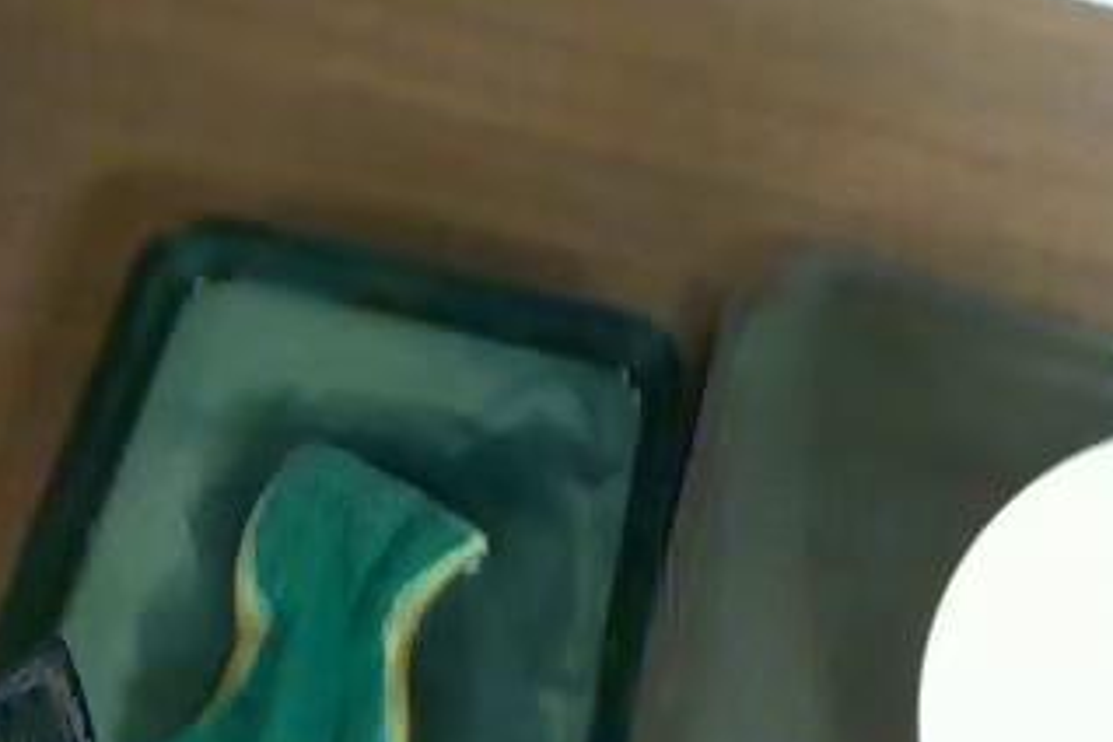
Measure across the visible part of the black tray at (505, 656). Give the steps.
True size ≈ 20.0 cm
Edges: (27, 545), (639, 659)
Size in the image = sqrt((639 - 27)^2 + (659 - 545)^2) = 623 px
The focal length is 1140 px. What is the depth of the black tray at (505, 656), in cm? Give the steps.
Depth = focal length * true size / size in the image = 1140 * 20.0 / 623 = 36.6 cm
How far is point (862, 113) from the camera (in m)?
0.508
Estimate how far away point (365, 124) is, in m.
0.454
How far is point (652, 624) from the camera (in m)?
0.391
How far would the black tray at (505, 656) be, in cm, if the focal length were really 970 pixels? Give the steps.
Depth = focal length * true size / size in the image = 970 * 20.0 / 623 = 31.1 cm
